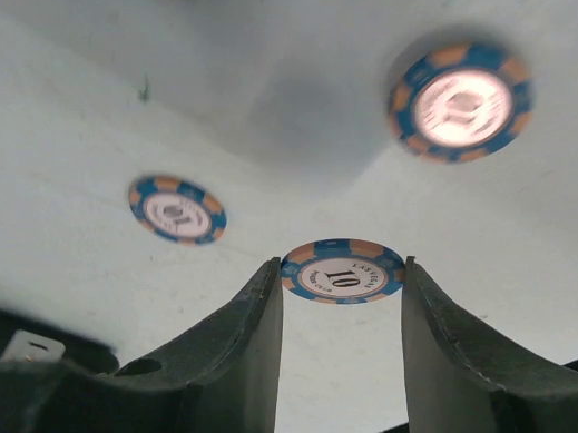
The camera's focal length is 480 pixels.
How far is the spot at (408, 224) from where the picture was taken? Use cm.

It's 18.8cm away.

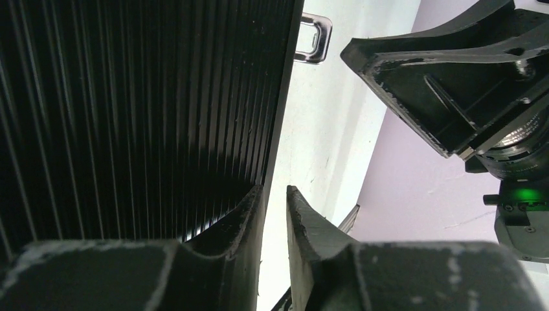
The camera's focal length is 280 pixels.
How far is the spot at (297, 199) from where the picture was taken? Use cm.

It's 11.4cm away.

